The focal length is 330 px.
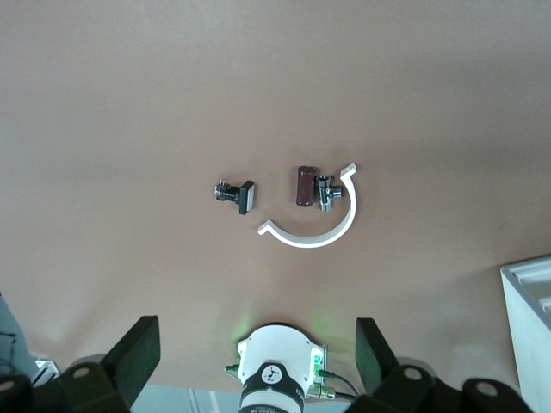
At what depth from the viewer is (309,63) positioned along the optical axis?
46.6cm

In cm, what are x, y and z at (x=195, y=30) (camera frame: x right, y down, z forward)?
(-11.6, -25.1, 46.3)

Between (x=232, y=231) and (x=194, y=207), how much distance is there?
8.2 cm

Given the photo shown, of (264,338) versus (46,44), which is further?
(264,338)

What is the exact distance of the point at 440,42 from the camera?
0.43 metres

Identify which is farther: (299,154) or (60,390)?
(299,154)

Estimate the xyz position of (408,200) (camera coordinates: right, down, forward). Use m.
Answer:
(0.213, -0.017, 0.543)

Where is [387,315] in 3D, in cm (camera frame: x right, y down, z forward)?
(21.9, 21.0, 66.5)

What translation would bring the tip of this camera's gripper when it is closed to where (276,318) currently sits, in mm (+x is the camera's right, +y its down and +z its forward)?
(7, 167, 540)

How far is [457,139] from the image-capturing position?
19.30 inches

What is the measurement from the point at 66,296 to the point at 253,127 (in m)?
0.59

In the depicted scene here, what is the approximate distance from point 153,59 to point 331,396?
734 millimetres

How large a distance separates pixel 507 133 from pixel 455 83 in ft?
0.37

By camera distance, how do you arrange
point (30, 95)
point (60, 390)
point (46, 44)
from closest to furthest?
point (60, 390) < point (46, 44) < point (30, 95)

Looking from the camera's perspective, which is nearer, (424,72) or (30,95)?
(424,72)

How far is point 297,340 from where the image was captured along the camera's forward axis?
0.69 meters

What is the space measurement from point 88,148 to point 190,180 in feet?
0.60

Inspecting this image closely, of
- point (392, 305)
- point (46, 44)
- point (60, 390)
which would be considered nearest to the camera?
point (60, 390)

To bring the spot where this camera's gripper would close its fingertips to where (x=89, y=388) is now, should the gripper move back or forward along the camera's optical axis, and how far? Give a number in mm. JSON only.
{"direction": "back", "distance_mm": 65}

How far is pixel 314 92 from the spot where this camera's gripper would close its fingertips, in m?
0.40

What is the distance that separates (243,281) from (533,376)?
544 millimetres

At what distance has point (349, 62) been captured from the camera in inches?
18.07

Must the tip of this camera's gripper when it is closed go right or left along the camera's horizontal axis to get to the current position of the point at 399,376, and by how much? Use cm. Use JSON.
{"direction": "right", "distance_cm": 4.8}

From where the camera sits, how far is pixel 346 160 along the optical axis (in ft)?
1.72

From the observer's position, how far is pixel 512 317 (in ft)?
1.92

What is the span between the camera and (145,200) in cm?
60.3

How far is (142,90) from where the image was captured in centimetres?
51.1
